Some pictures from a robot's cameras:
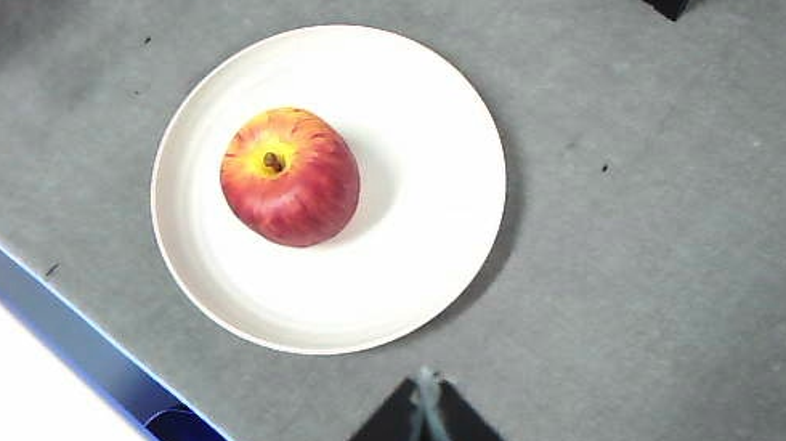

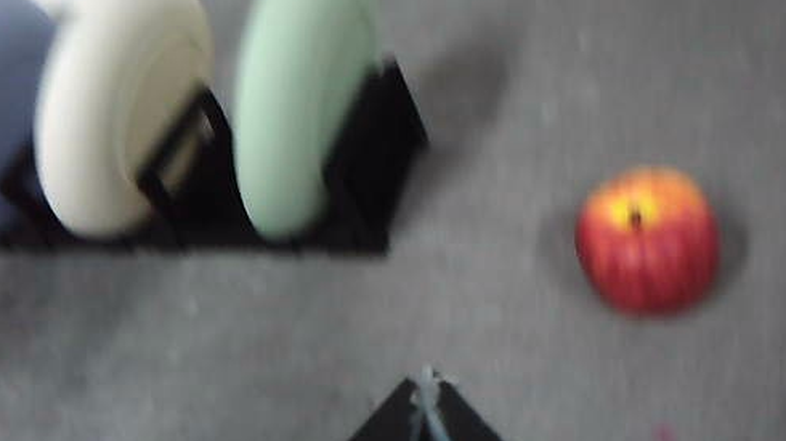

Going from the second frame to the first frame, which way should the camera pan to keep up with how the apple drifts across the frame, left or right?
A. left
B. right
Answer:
A
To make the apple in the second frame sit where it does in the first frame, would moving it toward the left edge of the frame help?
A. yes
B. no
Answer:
A
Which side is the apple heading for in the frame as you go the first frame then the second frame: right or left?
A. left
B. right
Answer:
B
